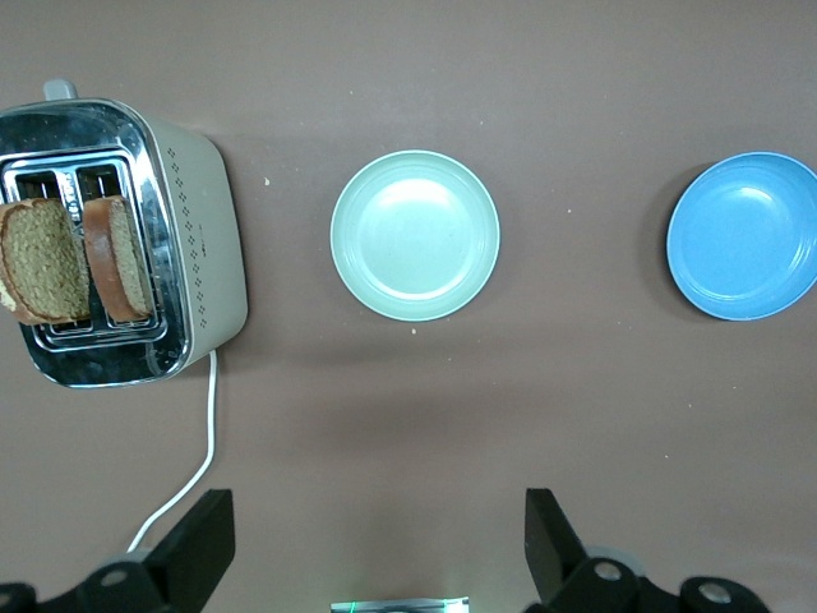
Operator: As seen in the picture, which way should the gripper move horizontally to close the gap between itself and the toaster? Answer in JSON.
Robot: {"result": "left"}
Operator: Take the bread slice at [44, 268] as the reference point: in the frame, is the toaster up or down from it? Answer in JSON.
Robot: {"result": "up"}
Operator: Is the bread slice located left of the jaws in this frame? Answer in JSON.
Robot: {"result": true}
